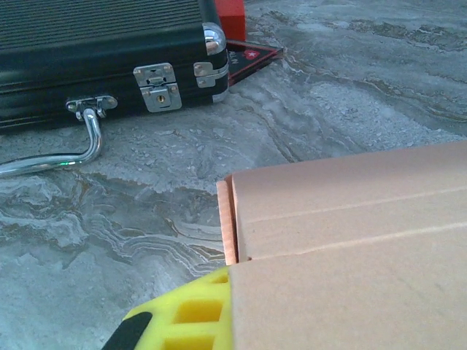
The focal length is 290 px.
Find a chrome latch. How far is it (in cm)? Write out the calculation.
Pixel: (156, 79)
Endpoints: (140, 92), (176, 83)
Span in pixels = √((176 - 140)² + (92 - 83)²) = 37 px
Actual span ≈ 2.7 cm
Depth = focal length · actual span / span in pixels = 290 · 2.7 / 37 = 21.2 cm
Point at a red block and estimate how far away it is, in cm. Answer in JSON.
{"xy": [230, 10], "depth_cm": 27.4}
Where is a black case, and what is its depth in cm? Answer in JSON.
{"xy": [125, 57], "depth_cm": 18.9}
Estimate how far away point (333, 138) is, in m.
0.218
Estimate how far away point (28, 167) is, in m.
0.204
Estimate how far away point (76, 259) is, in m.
0.173
